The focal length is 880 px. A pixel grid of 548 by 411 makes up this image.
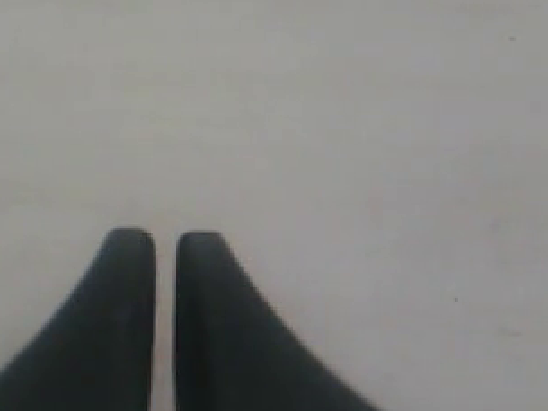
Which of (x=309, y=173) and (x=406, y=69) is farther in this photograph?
(x=406, y=69)

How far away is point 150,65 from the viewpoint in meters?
0.52

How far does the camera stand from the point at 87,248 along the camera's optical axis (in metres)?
0.40

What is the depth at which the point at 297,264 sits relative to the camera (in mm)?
400

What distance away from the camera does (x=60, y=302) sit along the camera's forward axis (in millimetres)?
369

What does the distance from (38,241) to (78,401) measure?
1.094 ft

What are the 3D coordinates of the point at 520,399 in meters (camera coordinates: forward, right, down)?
(0.357, 0.090, 0.071)

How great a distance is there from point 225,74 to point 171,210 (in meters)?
0.13

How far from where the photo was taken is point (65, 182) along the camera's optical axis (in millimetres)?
429

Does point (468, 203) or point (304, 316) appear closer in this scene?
point (304, 316)

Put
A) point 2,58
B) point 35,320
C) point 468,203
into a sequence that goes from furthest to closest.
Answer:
point 2,58 → point 468,203 → point 35,320

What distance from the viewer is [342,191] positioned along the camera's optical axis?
1.456 ft

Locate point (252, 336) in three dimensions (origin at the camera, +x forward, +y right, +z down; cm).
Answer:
(9.0, -0.2, 1.3)

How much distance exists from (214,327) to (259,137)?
1.261 feet

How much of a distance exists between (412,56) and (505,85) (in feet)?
0.19

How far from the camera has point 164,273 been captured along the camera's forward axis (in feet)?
0.36

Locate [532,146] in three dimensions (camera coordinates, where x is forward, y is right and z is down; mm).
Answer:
(489, 136, -33)

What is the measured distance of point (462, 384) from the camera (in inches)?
14.11

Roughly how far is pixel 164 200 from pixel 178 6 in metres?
0.20

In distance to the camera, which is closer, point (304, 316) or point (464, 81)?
point (304, 316)

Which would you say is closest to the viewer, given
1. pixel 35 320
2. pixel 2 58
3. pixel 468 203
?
pixel 35 320

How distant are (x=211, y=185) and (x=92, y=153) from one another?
0.214 feet

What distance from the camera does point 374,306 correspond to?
0.39m
